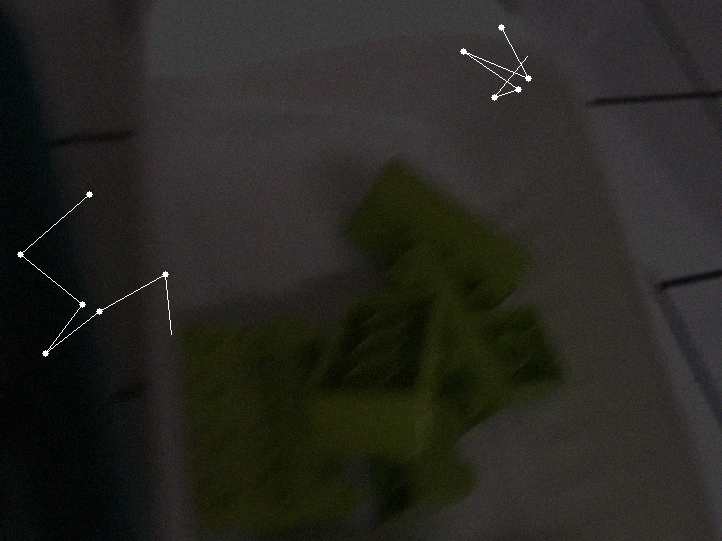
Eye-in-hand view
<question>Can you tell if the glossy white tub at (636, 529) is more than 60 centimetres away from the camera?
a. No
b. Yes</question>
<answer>a</answer>
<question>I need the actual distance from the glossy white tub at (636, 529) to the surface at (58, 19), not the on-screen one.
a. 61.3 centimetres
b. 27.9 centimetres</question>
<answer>b</answer>
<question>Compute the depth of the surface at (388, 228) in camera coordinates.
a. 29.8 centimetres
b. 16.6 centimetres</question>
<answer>a</answer>
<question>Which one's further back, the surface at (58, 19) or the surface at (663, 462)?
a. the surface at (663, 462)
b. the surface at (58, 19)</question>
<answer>b</answer>
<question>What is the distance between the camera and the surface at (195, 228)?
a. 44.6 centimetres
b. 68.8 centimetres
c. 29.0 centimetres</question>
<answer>c</answer>
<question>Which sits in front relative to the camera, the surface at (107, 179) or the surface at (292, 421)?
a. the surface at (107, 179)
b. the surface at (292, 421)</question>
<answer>b</answer>
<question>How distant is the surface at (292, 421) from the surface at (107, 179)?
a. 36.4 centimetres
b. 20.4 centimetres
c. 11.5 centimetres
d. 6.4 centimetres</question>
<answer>c</answer>
